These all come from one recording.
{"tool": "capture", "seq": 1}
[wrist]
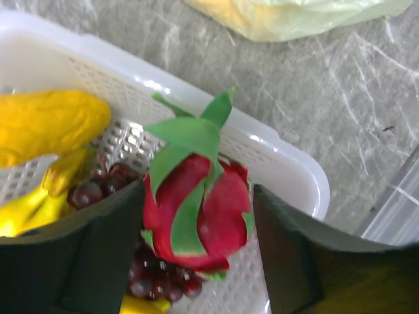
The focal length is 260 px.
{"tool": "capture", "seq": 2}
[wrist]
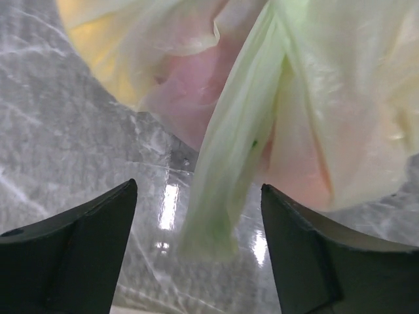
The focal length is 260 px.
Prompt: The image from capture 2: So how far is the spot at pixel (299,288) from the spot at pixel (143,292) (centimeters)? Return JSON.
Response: {"result_cm": 22.5}

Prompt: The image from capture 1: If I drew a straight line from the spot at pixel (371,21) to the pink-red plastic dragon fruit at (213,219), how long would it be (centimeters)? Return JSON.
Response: {"result_cm": 28.1}

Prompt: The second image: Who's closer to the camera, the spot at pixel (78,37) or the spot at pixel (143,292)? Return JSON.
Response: {"result": "spot at pixel (78,37)"}

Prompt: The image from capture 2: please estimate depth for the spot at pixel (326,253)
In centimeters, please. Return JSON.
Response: {"result_cm": 6.7}

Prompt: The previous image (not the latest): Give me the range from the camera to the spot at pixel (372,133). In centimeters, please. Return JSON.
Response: {"result_cm": 29.9}

